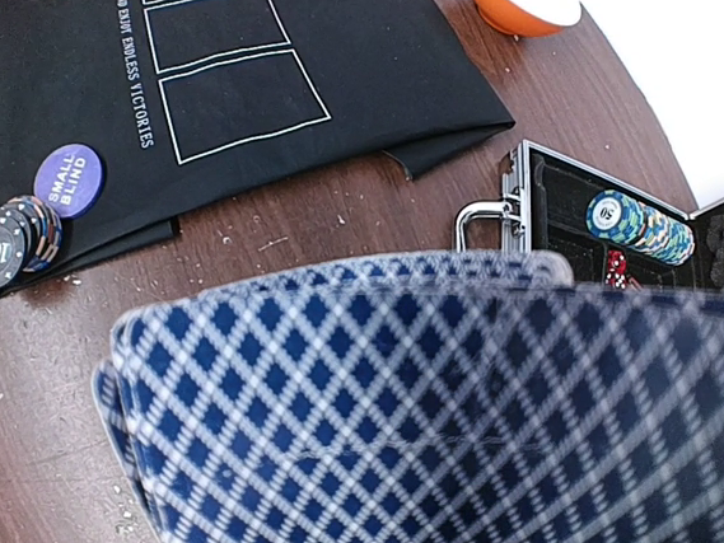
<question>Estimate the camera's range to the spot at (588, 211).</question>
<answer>Around 12.1 in.</answer>
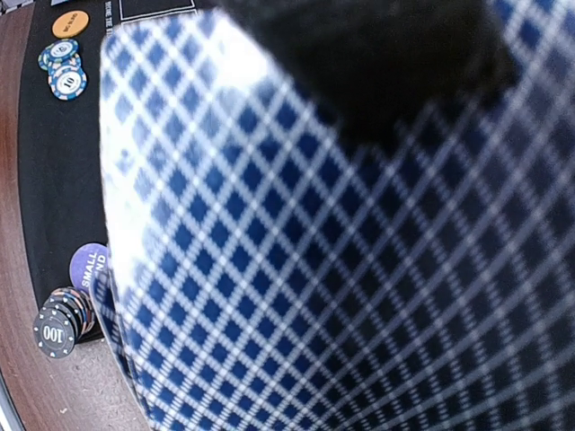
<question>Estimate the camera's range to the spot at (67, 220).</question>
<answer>Around 8.4 in.</answer>
